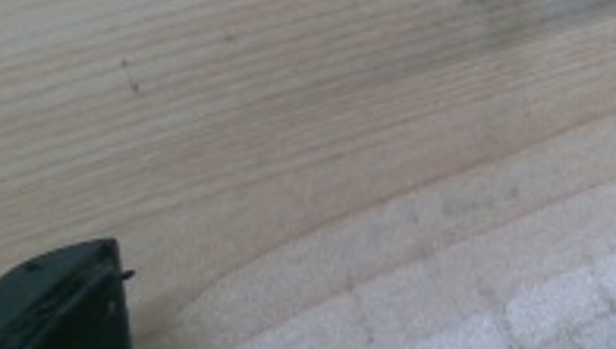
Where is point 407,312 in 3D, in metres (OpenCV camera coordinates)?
(0.015, 0.021, 0.103)

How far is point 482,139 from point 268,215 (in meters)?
0.039

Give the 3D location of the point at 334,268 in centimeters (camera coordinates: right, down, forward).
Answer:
(0.4, 1.5, 10.8)

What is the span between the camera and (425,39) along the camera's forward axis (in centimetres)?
12.8

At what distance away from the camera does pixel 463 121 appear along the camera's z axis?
0.387ft

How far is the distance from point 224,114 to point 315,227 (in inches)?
1.13

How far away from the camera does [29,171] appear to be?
4.99 inches

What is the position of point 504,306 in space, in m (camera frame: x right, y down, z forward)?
(0.030, 0.020, 0.101)

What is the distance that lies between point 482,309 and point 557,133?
1.36 inches

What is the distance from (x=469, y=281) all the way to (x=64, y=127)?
7.8cm

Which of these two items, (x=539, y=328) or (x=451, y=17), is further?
(x=451, y=17)

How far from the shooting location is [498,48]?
0.409 feet

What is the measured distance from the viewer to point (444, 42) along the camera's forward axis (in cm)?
12.7

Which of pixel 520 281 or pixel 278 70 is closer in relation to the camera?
pixel 520 281

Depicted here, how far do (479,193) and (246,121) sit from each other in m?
0.043

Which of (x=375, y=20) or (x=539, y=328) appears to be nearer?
(x=539, y=328)

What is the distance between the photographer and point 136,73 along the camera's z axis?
0.134 metres

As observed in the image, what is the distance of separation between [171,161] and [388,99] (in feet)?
0.130

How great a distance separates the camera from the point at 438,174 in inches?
4.47

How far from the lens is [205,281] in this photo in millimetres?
111

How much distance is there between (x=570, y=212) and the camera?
4.19 inches
